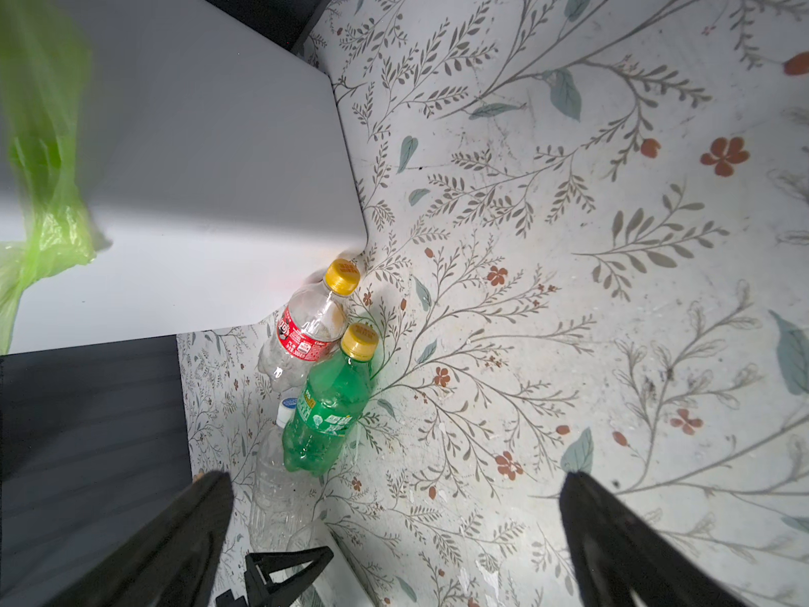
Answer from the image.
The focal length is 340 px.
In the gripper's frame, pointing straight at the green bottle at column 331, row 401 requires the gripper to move down.
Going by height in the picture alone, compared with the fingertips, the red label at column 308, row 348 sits higher.
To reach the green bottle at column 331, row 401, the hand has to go left.
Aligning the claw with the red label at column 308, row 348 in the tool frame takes 8.2 centimeters to the left and 10.2 centimeters down.
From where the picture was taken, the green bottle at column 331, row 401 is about 29.3 centimeters away.
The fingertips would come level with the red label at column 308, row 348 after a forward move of 20.9 centimeters.
